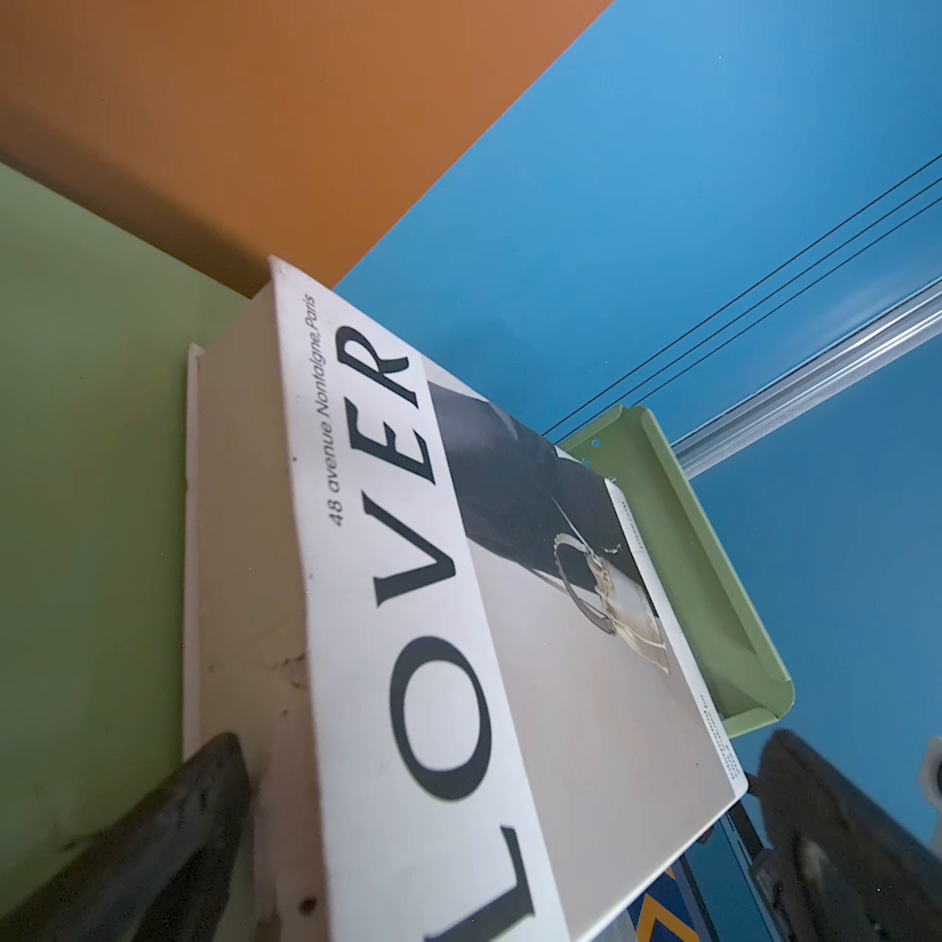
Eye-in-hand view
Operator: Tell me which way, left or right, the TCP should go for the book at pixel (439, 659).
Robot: left
